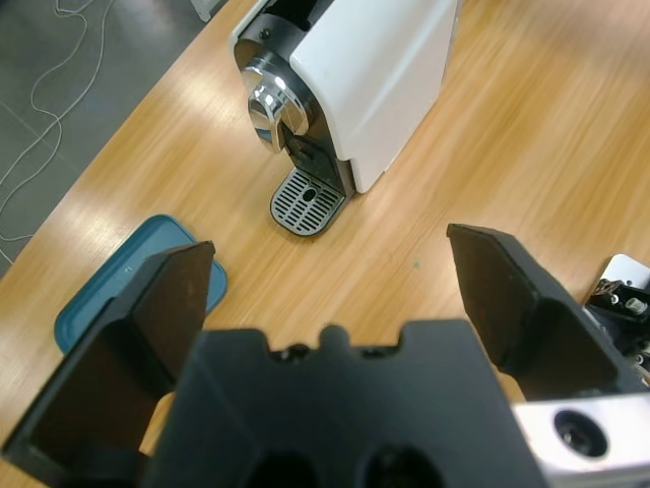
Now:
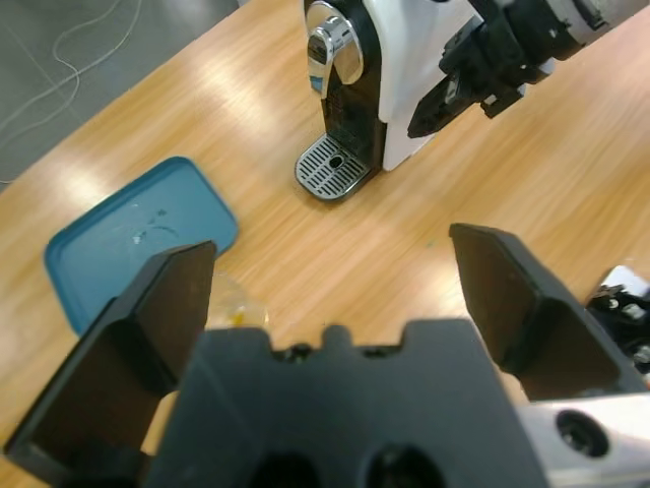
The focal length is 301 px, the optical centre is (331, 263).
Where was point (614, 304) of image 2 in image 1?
[616, 299]
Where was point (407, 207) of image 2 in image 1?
[389, 227]
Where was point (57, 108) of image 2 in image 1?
[46, 157]
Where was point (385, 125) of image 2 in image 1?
[347, 161]
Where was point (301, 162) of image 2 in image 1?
[275, 201]
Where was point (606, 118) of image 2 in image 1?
[586, 92]
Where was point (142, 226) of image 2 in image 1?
hidden
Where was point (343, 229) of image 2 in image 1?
[329, 260]
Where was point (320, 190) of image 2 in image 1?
[299, 227]
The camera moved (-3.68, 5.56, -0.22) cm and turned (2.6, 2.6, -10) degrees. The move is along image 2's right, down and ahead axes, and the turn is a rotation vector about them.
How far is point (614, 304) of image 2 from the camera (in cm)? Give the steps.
Match in image 1: (616, 299)
Lens distortion: small
Without the rotation = (616, 299) rotated by (-2.6, -2.6, 10) degrees = (583, 358)
Shift in y = 358 - 304 = 54 px
Pixels from centre = 358 - 263 = 95 px
Depth = (focal length · move down - pixels from centre · move ahead) / shift = (301 · 5.56 - 95 · (-0.22)) / 54 = (1673.56 - (-20.9)) / 54 = 1694.46 / 54 = 31.4 cm
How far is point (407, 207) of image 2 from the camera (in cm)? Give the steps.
Match in image 1: (389, 227)
Lens distortion: small
Without the rotation = (389, 227) rotated by (-2.6, -2.6, 10) degrees = (379, 250)
Shift in y = 250 - 207 = 43 px
Pixels from centre = 250 - 263 = -13 px
Depth = (focal length · move down - pixels from centre · move ahead) / shift = (301 · 5.56 - (-13) · (-0.22)) / 43 = (1673.56 - 2.86) / 43 = 1670.7 / 43 = 38.9 cm
